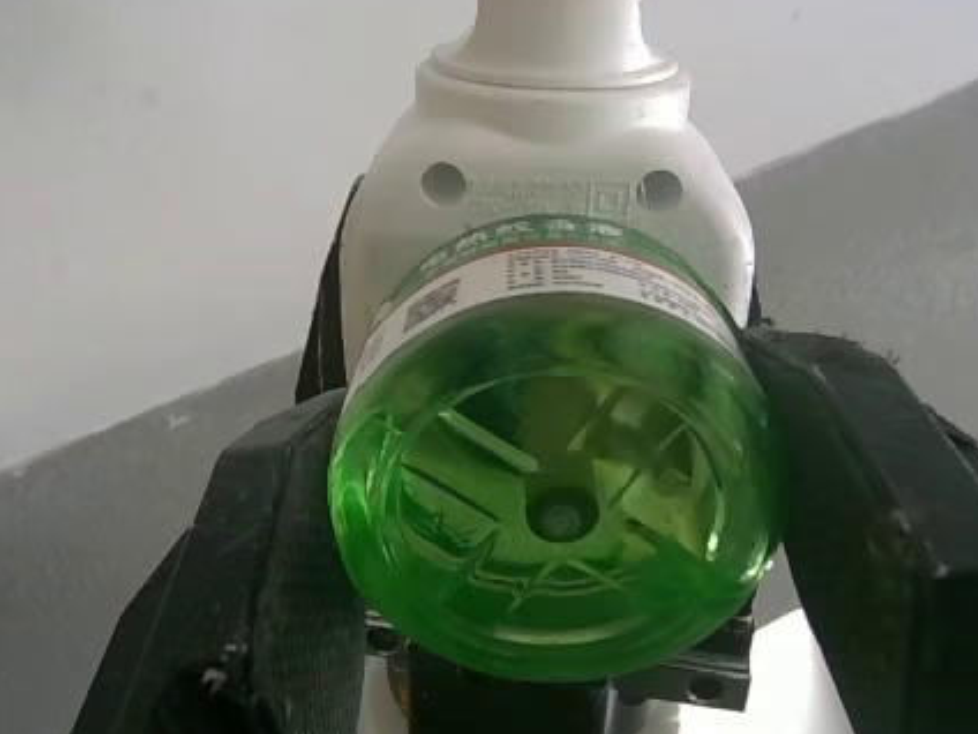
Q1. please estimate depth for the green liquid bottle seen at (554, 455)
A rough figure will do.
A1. About 3 inches

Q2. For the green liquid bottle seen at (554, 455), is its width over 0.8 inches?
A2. Yes

